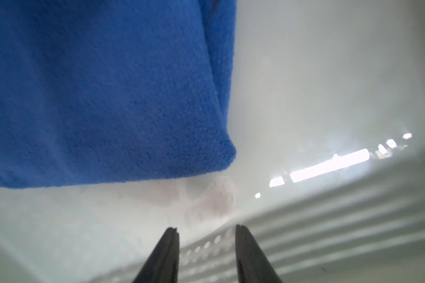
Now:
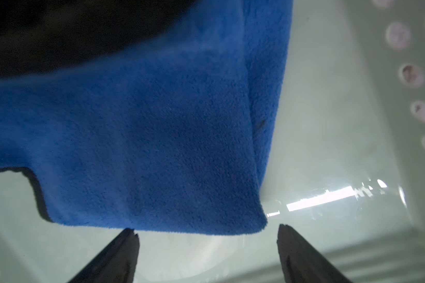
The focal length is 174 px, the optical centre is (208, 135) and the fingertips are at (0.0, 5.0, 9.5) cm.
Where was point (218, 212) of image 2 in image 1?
[167, 142]
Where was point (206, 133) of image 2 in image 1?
[138, 28]
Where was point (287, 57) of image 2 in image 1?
out of view
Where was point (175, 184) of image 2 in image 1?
[112, 112]
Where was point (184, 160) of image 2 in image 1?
[116, 74]
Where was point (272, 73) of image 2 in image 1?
out of view
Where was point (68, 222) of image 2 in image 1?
[10, 183]
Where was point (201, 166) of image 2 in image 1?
[136, 79]
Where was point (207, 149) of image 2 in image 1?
[141, 52]
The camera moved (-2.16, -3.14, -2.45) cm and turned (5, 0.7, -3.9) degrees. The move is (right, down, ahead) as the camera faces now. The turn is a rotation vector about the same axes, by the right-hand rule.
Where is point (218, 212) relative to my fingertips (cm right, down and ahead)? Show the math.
Same point in image 1: (167, 142)
Lens distortion: small
Without the rotation = (167, 142) rotated by (-5, -0.7, 3.9) degrees = (164, 154)
Shift in y = 154 − 212 = -58 px
Pixels from centre = 154 − 135 = 19 px
Depth = (focal length × move down − pixels from centre × move ahead) ÷ shift = (174 × (-3.14) − 19 × (-2.45)) ÷ (-58) = (-546.36 − (-46.55)) ÷ (-58) = -499.81 ÷ (-58) = 8.6 cm
Right of the camera ≈ 0.5 cm
Down from the camera ≈ 3.6 cm
From the fingertips = (right, down, depth) − fingertips = (0.5, 3.6, 8.6) − (0.0, 5.0, 9.5) = (0.5, -1.4, -0.9) cm
Is that point where the fingertips would close? maybe
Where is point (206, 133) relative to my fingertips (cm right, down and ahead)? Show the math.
Same point in image 1: (138, 28)
Lens distortion: small
Without the rotation = (138, 28) rotated by (-5, -0.7, 3.9) degrees = (146, 43)
Shift in y = 43 − 133 = -90 px
Pixels from centre = 43 − 135 = -92 px
Depth = (focal length × move down − pixels from centre × move ahead) ÷ shift = (174 × (-3.14) − (-92) × (-2.45)) ÷ (-90) = (-546.36 − 225.4) ÷ (-90) = -771.76 ÷ (-90) = 8.6 cm
Right of the camera = (x − centre x) × depth ÷ focal length = (206 − 208) × 8.6 ÷ 174 = -0.1 cm
Down from the camera = (y − centre y) × depth ÷ focal length = (133 − 135) × 8.6 ÷ 174 = -0.1 cm
From the fingertips = (right, down, depth) − fingertips = (-0.1, -0.1, 8.6) − (0.0, 5.0, 9.5) = (-0.1, -5.1, -0.9) cm
Is that point where the fingertips would close? no
